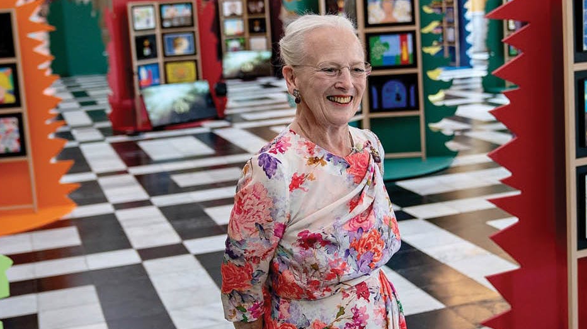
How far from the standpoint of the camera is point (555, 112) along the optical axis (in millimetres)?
3893

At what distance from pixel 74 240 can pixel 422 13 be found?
4.31 meters

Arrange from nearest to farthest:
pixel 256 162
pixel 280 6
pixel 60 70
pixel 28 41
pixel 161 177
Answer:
pixel 256 162 → pixel 28 41 → pixel 161 177 → pixel 280 6 → pixel 60 70

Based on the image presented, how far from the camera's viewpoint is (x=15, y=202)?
309 inches

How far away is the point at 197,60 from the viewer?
12738 millimetres

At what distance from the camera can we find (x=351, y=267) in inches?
90.9

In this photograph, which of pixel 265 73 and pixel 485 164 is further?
pixel 265 73

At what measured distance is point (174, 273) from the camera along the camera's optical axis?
5855mm

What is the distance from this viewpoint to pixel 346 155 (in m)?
2.40

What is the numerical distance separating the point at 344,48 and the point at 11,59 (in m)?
5.88

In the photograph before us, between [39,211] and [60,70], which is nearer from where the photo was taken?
[39,211]

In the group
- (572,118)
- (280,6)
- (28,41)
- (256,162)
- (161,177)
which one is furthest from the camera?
(280,6)

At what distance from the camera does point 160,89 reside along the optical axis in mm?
12390

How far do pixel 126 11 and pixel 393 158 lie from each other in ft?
16.8

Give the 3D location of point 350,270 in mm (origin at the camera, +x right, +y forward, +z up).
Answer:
(153, 2301, -286)

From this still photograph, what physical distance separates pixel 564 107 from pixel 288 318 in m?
1.98

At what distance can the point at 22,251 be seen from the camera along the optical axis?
668 centimetres

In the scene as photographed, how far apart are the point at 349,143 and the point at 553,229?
1926 mm

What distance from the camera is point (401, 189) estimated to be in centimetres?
796

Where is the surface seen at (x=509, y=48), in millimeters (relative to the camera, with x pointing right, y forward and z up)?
(3411, 13491, 1839)

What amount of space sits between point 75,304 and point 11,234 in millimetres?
2146

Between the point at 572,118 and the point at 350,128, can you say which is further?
the point at 572,118

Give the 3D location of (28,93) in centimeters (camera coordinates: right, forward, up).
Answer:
(-243, 772, 65)
